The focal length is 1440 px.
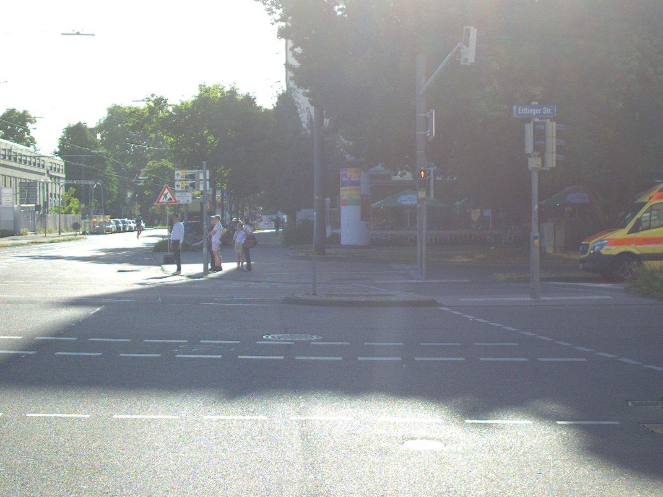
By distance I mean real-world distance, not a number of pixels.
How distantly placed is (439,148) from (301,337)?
2679 centimetres

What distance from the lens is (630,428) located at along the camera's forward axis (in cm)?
1130

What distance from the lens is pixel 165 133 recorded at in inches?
3110

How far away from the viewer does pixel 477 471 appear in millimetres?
9267

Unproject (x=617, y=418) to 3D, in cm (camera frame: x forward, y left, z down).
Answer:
(1193, -236, 140)

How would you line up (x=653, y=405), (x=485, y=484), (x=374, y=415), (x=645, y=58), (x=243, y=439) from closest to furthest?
(x=485, y=484) → (x=243, y=439) → (x=374, y=415) → (x=653, y=405) → (x=645, y=58)

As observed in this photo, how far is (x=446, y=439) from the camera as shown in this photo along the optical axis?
1059 cm

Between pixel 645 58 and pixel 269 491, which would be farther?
pixel 645 58

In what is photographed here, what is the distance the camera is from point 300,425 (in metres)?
11.2

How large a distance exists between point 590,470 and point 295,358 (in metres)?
7.17

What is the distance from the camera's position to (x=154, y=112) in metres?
78.6

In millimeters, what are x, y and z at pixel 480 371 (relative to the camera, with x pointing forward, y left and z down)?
(15429, -1596, 1304)

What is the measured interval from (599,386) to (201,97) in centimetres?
6635

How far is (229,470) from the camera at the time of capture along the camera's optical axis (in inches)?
358

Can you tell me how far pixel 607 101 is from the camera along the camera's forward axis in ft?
144

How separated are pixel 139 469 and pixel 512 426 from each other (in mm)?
3532

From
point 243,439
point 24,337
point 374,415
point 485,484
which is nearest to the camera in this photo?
point 485,484

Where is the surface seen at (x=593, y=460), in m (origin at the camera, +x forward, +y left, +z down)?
(9.78, -1.77, 1.43)

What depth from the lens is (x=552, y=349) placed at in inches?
699

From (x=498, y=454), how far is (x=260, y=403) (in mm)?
3047

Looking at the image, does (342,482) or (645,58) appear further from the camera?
(645,58)

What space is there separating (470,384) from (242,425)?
3.70 meters
